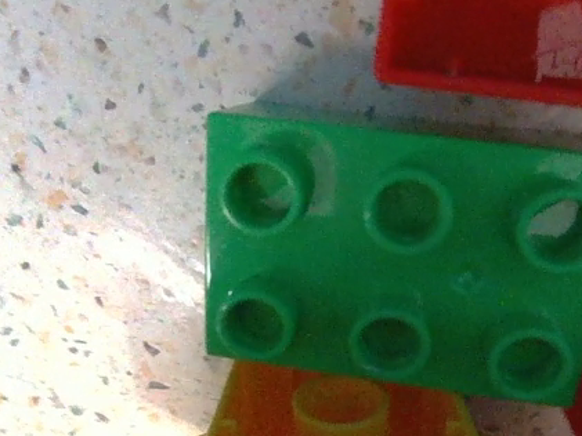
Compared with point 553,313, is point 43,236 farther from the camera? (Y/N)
Y

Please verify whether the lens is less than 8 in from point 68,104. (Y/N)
Y

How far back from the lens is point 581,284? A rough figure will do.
Point 581,284 sits about 2 in away.

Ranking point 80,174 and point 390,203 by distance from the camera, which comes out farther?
It's point 80,174.

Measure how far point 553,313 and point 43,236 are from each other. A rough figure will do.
Just about 3 in.

